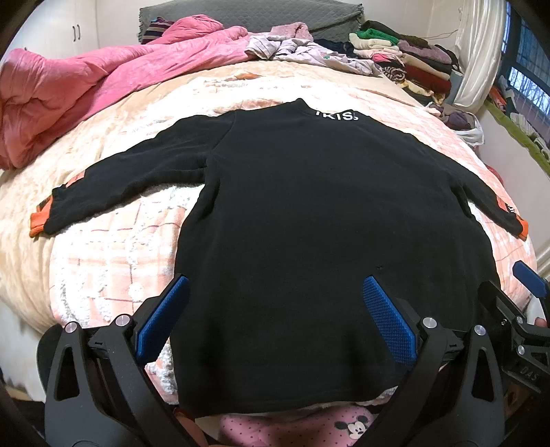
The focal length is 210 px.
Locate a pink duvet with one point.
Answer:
(79,92)

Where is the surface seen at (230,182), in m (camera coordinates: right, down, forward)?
(-0.047, -0.039, 0.219)

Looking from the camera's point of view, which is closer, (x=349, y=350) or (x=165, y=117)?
(x=349, y=350)

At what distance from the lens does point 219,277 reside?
0.527 ft

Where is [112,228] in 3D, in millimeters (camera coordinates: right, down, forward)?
(-179, 10, 183)

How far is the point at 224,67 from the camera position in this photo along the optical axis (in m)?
0.68

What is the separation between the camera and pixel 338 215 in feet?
0.69

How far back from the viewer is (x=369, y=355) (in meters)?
0.13

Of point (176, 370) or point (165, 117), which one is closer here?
point (176, 370)

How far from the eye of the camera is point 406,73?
117.9 cm

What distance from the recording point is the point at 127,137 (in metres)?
0.30

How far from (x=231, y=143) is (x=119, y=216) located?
16.9 centimetres

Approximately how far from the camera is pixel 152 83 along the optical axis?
22.55 inches

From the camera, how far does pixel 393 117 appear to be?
1.490 ft

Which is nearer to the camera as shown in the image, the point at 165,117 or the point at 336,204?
the point at 336,204

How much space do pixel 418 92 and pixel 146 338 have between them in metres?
2.02

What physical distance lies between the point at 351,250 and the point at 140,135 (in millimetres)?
376

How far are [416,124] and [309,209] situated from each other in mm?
515
